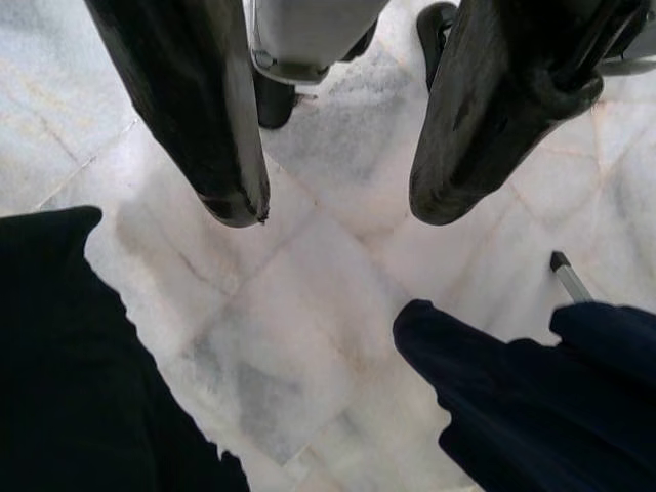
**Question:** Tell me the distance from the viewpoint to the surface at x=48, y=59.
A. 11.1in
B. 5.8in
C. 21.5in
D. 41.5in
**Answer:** C. 21.5in

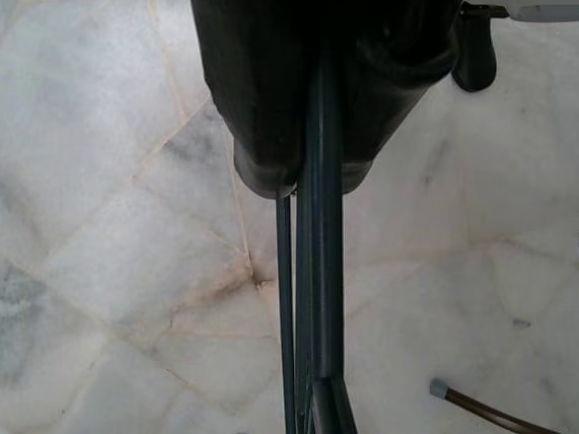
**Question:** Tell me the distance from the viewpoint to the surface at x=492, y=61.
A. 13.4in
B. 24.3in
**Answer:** B. 24.3in

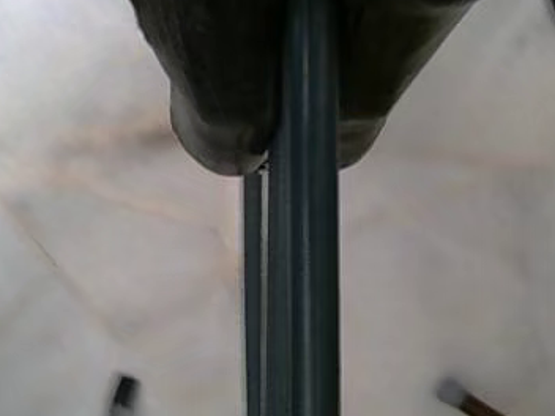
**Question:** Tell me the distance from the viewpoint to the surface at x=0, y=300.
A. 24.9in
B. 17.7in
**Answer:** A. 24.9in

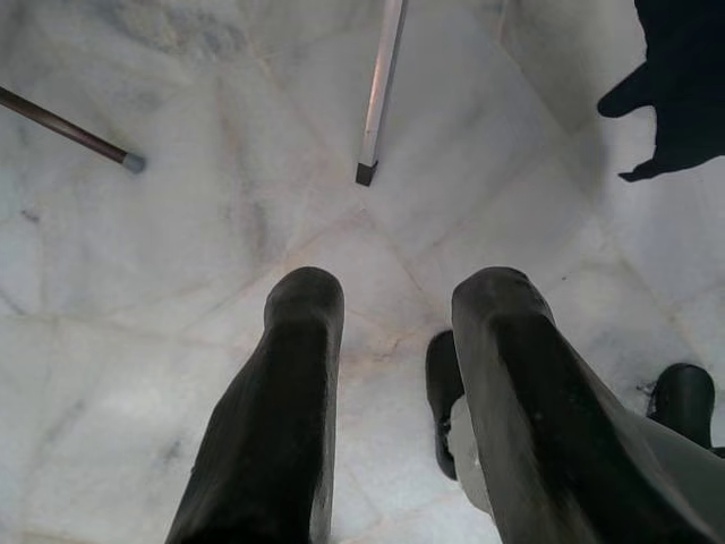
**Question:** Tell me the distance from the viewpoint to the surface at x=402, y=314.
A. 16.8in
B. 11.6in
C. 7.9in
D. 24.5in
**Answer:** D. 24.5in

